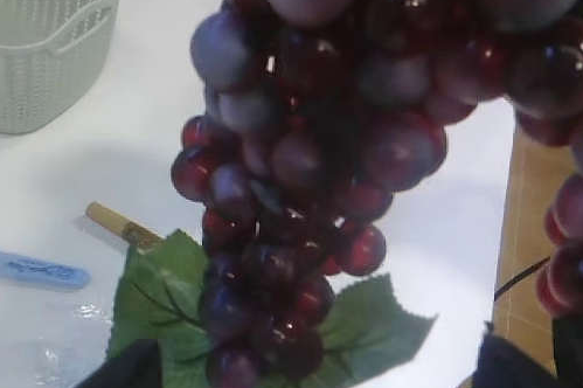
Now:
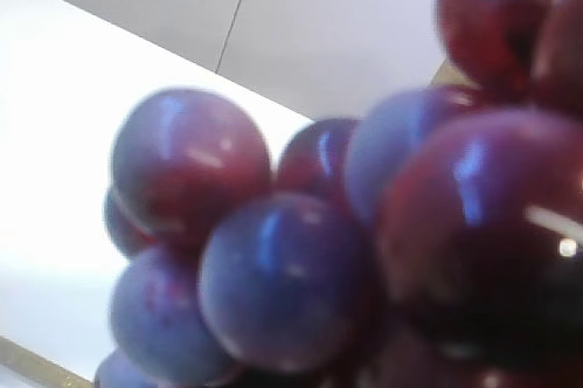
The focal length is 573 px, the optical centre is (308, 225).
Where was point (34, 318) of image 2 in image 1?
[159, 213]
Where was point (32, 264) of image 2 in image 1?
[156, 171]
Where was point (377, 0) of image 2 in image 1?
out of view
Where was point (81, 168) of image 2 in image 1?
[193, 94]
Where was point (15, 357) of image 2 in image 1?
[146, 240]
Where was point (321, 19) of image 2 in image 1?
out of view
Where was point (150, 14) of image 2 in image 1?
out of view
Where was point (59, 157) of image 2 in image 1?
[174, 84]
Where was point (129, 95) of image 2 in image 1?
hidden
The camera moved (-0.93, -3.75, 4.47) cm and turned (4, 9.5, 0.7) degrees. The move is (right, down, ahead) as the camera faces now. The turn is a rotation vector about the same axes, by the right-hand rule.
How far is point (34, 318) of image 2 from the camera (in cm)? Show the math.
In image 1: (159, 213)
Lens distortion: small
Without the rotation = (159, 213) rotated by (-4, -9.5, -0.7) degrees = (52, 256)
Disparity in y = 256 - 318 = -62 px
Pixels from centre = 256 - 225 = 31 px
Depth = (focal length × move down - pixels from centre × move ahead) / disparity = (573 × (-3.75) - 31 × 4.47) / (-62) = (-2148.75 - 138.57) / (-62) = -2287.32 / (-62) = 36.9 cm
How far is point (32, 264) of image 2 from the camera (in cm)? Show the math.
In image 1: (156, 171)
Lens distortion: small
Without the rotation = (156, 171) rotated by (-4, -9.5, -0.7) degrees = (49, 212)
Disparity in y = 212 - 264 = -52 px
Pixels from centre = 212 - 225 = -13 px
Depth = (focal length × move down - pixels from centre × move ahead) / disparity = (573 × (-3.75) - (-13) × 4.47) / (-52) = (-2148.75 - (-58.11)) / (-52) = -2090.64 / (-52) = 40.2 cm
